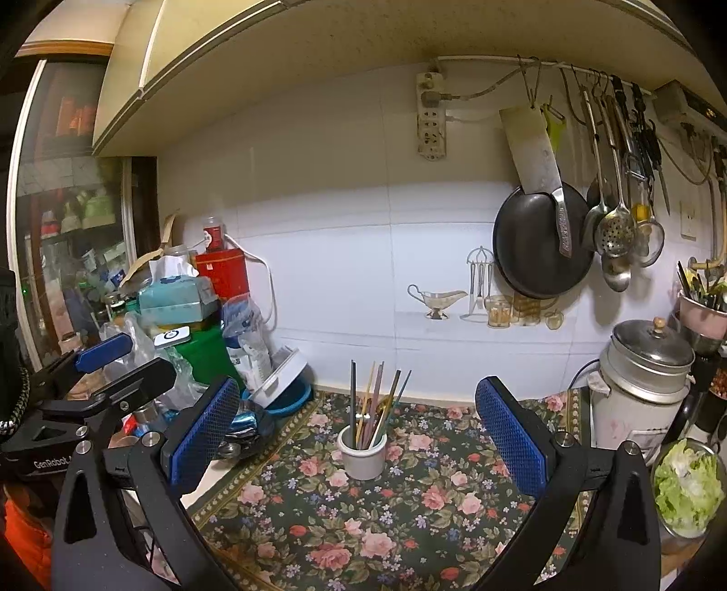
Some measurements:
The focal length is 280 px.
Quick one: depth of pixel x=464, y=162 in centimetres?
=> Close to 49.9 centimetres.
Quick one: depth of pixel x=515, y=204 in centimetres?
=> Close to 42.6 centimetres.
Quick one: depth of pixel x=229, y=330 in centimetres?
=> Close to 60.6 centimetres.
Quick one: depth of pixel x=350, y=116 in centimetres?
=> Close to 54.8 centimetres.
